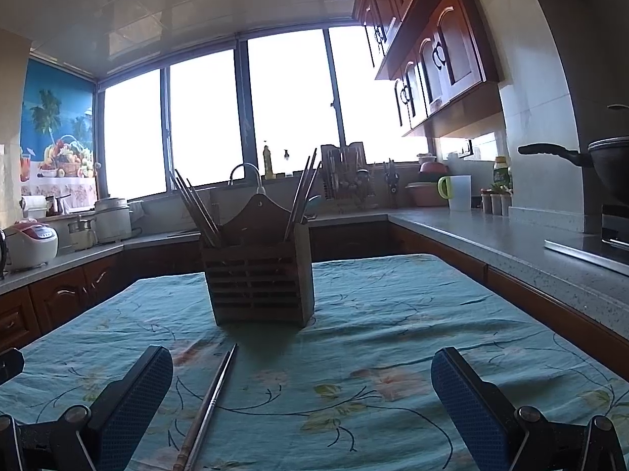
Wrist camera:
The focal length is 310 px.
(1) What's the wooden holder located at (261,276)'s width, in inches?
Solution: 6.1
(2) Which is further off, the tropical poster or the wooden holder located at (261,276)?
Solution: tropical poster
